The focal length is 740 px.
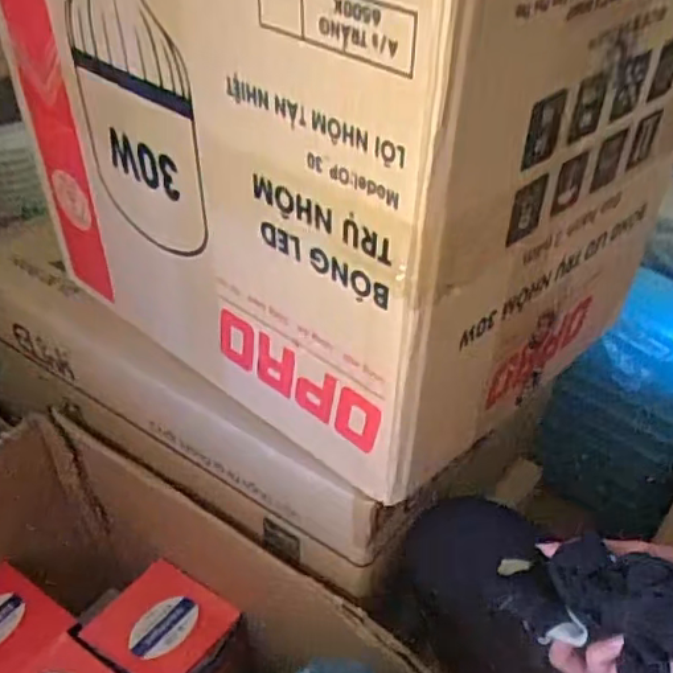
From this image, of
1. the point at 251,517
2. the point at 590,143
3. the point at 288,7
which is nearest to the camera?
the point at 288,7

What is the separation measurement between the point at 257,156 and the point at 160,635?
49.4cm

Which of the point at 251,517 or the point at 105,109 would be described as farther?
the point at 251,517

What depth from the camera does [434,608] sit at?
61.4 centimetres

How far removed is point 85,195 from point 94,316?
124 mm

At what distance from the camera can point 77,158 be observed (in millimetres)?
604

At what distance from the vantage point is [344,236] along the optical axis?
428 mm

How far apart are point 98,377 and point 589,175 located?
44.8cm

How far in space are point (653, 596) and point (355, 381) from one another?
0.734ft

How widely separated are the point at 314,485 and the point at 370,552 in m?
0.068

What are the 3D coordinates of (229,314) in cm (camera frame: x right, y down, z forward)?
(-7.8, -1.1, 55.0)

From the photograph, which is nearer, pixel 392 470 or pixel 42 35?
pixel 392 470

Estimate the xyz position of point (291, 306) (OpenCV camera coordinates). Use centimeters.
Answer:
(-2.9, -1.5, 49.1)

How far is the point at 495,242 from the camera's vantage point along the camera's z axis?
17.22 inches

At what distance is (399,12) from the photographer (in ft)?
1.122

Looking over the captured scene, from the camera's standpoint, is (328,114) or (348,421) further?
(348,421)

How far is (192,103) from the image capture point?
47.2 centimetres

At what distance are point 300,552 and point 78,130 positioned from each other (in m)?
0.366

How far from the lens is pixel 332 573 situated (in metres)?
0.594

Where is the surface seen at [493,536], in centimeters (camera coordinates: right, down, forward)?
(13.7, 17.8, 62.2)

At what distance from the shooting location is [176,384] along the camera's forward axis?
62.0cm

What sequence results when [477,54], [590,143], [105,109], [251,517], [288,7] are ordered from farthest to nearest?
[251,517]
[105,109]
[590,143]
[288,7]
[477,54]

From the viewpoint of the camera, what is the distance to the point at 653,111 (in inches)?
20.62
